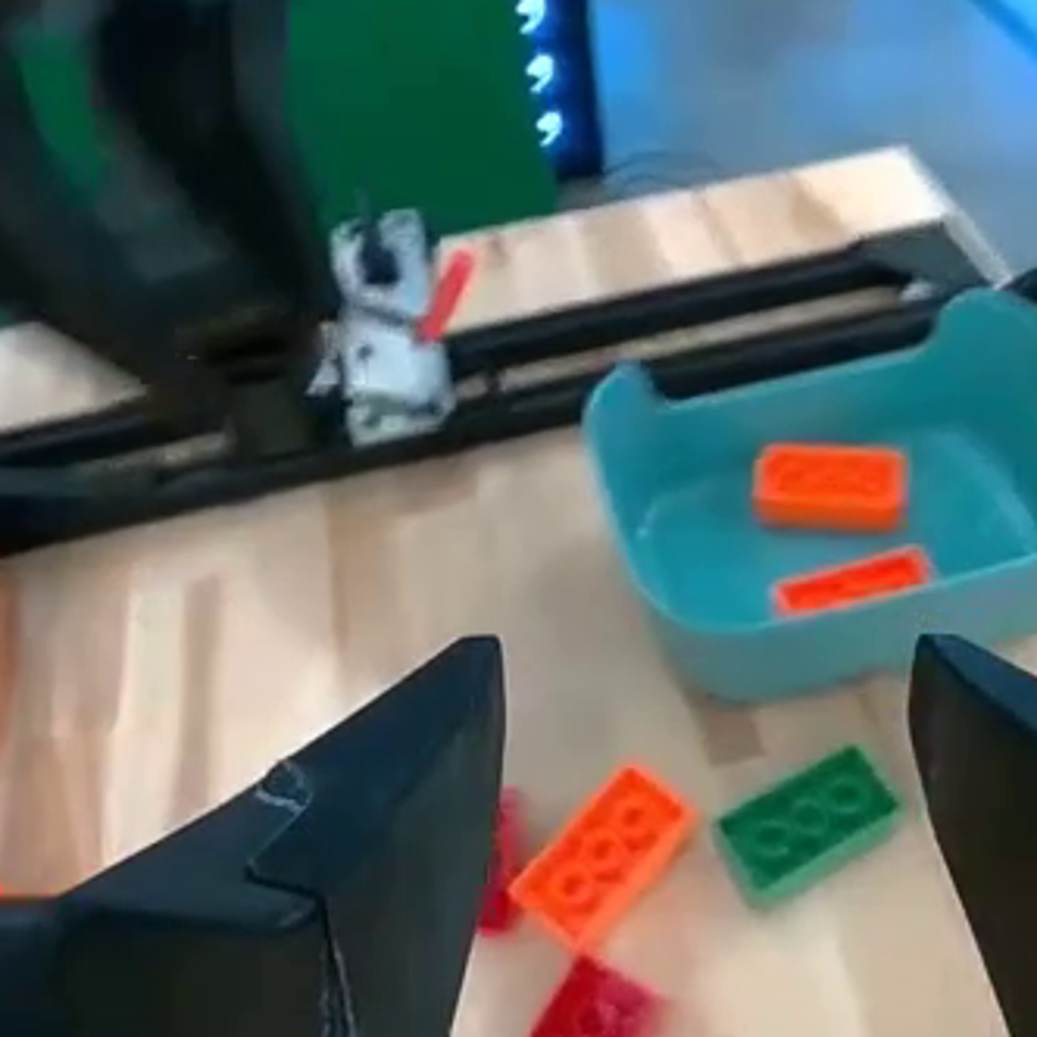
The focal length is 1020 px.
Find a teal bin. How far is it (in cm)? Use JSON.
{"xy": [869, 554], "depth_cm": 46.0}
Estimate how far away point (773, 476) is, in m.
0.48
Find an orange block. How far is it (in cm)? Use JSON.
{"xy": [601, 844], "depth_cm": 36.8}
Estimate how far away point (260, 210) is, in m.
0.21
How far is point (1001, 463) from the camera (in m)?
0.48
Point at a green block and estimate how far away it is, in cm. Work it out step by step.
Location: (804, 816)
Opposite edges: (729, 871), (883, 781)
Span in pixels = sqrt((883 - 729)^2 + (871 - 781)^2) = 178 px
Real span: about 6.6 cm
Depth = focal length * real span / span in pixels = 1020 * 6.6 / 178 = 37.8 cm
